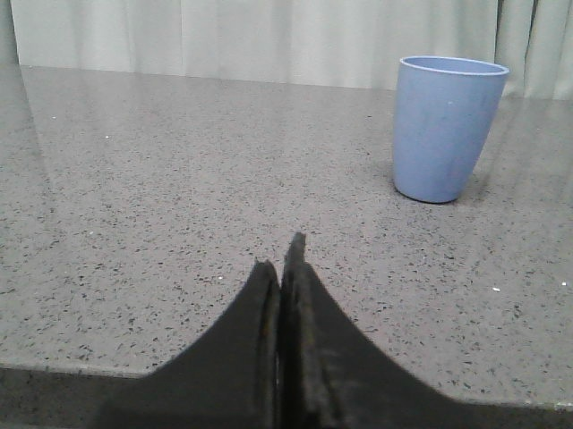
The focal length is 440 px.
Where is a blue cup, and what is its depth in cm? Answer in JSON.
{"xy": [448, 130], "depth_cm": 32.0}
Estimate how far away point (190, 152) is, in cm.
43.6
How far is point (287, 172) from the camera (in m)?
0.40
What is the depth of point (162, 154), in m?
0.43
